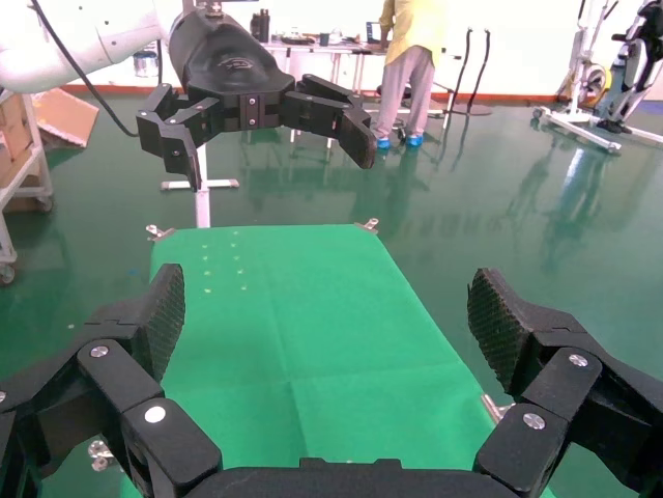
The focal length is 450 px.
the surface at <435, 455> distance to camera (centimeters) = 66.4
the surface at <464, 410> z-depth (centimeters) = 73.3
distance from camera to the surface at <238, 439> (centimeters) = 66.6
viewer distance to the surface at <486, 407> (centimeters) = 74.0
